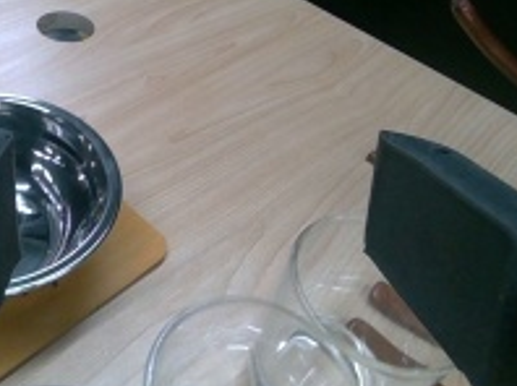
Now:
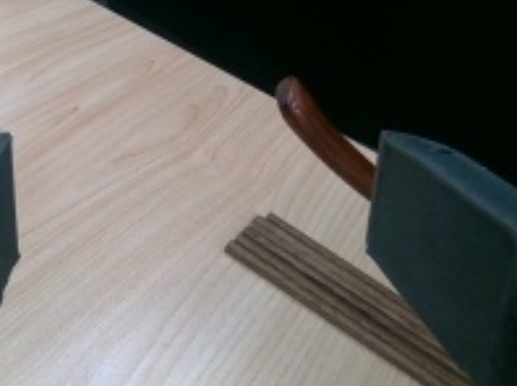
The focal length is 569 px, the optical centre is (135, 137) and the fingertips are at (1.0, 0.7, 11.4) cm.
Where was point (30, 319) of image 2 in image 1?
[214, 185]
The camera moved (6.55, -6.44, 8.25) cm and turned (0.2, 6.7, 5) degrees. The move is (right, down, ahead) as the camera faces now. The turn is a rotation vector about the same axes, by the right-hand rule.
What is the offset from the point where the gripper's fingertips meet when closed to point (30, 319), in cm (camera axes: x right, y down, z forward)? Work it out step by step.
Match in image 1: (214, 185)
Lens distortion: small
With the camera's turn undone = (214, 185) rotated by (-0.2, -6.7, -5) degrees = (151, 182)
Shift in y = 182 - 319 = -137 px
Pixels from centre = 182 - 137 = 45 px
Depth = (focal length × move down - pixels from centre × move ahead) / shift = (569 × (-6.44) - 45 × 8.25) / (-137) = (-3664.36 - 371.25) / (-137) = -4035.61 / (-137) = 29.5 cm
Right of the camera = (x - centre x) × depth / focal length = (30 - 135) × 29.5 / 569 = -5.4 cm
Down from the camera = (y - centre y) × depth / focal length = (319 - 137) × 29.5 / 569 = 9.4 cm
From the fingertips = (right, down, depth) - fingertips = (-5.4, 9.4, 29.5) - (1.0, 0.7, 11.4) = (-6.4, 8.7, 18.1) cm
Between the fingers? no
